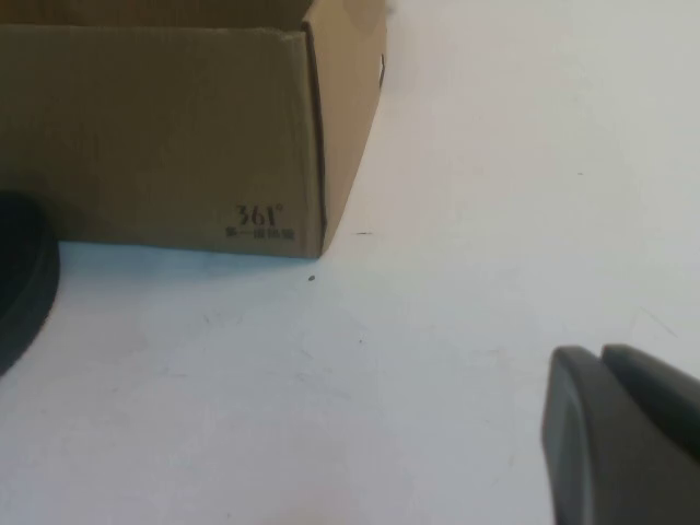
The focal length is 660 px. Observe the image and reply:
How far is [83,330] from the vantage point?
325 millimetres

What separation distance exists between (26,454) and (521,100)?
399 millimetres

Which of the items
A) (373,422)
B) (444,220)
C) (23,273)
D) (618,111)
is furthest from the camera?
(618,111)

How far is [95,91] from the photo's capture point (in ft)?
1.00

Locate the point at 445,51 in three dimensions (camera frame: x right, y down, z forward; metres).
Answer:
(0.090, -0.187, 0.566)

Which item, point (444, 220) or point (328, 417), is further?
point (444, 220)

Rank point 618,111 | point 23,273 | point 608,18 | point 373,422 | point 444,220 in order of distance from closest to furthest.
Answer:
point 373,422
point 23,273
point 444,220
point 618,111
point 608,18

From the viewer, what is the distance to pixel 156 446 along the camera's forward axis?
0.27m

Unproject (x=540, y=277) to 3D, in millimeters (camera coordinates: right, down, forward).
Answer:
(103, 4, 341)

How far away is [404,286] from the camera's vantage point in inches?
13.39

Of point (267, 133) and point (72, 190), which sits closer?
point (267, 133)

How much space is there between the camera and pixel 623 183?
1.323 feet

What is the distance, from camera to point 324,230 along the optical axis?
349 mm

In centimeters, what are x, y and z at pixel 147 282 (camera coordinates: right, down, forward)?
(-10.3, 0.7, 35.0)

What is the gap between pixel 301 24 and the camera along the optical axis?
27.7 centimetres

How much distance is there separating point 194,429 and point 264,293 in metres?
0.09

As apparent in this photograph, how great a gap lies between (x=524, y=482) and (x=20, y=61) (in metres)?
0.28

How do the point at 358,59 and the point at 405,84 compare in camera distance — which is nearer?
the point at 358,59

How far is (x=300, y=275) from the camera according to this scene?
1.148 feet

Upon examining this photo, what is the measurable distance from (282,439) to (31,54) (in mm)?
205

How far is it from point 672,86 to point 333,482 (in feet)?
1.36

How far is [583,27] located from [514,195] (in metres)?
0.28

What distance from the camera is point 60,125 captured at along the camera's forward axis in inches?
12.71
